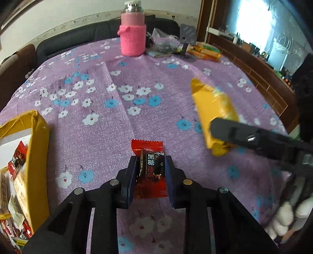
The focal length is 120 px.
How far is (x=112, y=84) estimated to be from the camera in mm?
210

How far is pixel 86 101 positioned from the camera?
18.6cm

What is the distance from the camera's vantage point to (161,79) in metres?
0.24

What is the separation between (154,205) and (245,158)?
15.3cm

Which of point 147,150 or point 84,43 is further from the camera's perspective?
point 84,43

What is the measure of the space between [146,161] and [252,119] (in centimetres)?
23.7

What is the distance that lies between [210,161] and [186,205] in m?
0.10

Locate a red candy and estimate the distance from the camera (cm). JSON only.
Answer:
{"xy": [149, 166], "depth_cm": 11.1}

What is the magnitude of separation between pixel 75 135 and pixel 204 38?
159.6 centimetres

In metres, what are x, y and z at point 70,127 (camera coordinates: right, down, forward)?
(-0.120, 0.000, 0.153)

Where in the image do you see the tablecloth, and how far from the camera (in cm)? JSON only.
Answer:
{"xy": [117, 117], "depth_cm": 17.0}

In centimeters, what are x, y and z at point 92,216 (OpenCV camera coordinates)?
(-6.0, 9.1, 8.8)

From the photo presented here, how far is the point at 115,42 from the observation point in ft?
1.30

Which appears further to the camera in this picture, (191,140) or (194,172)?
(191,140)

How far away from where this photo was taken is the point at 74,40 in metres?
0.83

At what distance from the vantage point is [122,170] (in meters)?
0.10

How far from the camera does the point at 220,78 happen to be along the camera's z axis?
272 mm

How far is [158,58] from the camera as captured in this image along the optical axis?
1.010 ft

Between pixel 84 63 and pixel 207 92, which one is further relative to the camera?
pixel 84 63
